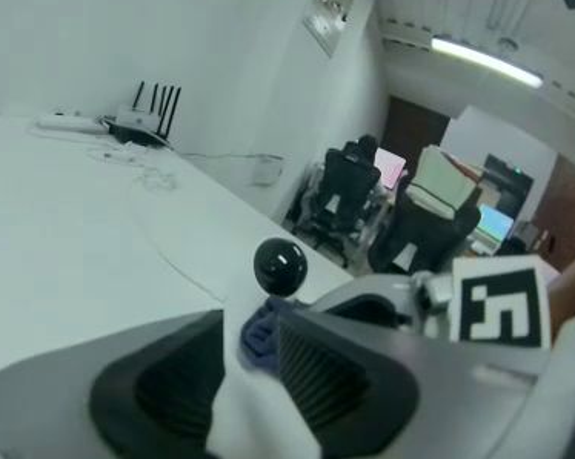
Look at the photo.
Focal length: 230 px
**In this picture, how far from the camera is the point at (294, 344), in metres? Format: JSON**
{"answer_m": 0.102}

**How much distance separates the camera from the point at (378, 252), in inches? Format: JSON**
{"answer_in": 60.3}

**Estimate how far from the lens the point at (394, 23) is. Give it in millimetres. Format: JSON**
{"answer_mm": 2225}

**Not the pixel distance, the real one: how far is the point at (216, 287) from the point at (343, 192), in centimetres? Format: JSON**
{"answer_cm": 179.1}

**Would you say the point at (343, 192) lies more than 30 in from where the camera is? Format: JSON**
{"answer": true}

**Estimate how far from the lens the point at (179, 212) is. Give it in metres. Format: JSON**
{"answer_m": 0.408}

